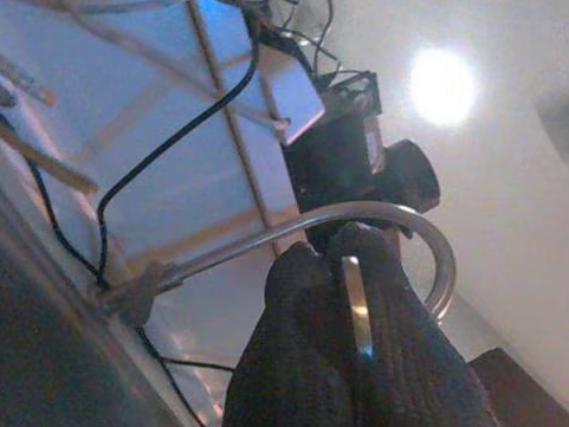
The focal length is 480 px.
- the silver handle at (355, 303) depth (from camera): 0.07 m
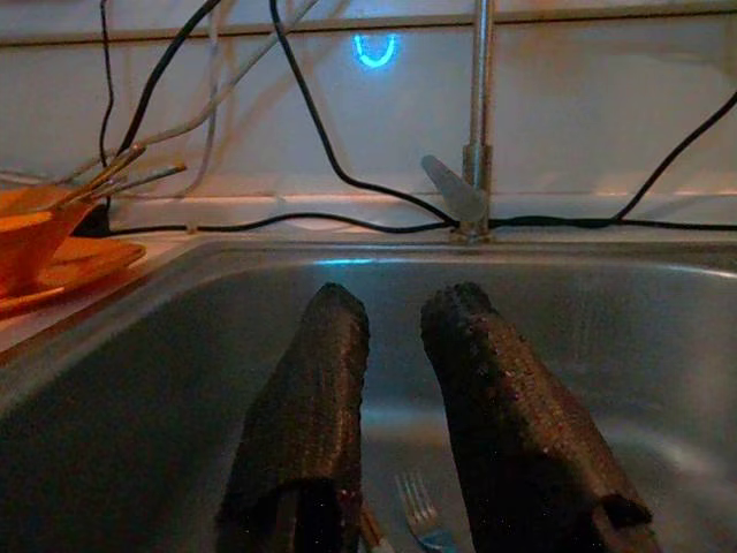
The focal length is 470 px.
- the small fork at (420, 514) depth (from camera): 0.35 m
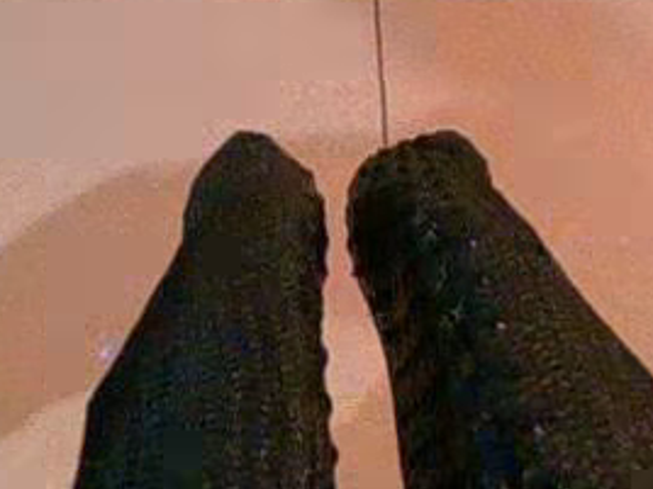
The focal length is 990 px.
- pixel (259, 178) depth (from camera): 0.09 m
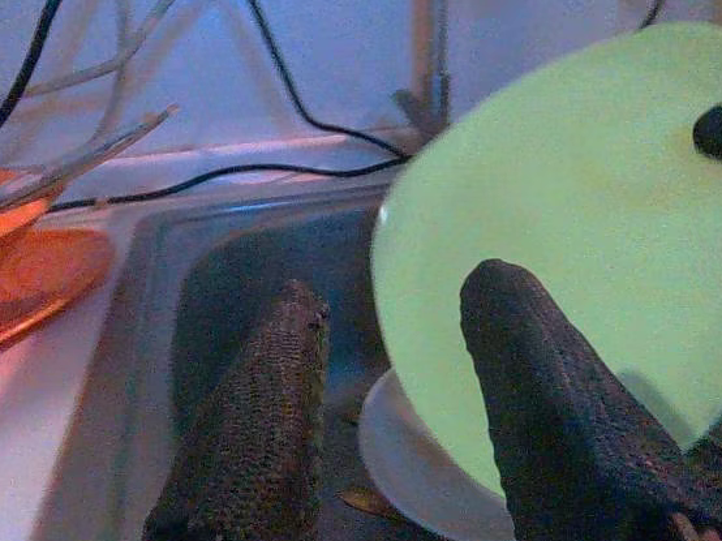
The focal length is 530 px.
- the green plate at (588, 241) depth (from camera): 0.22 m
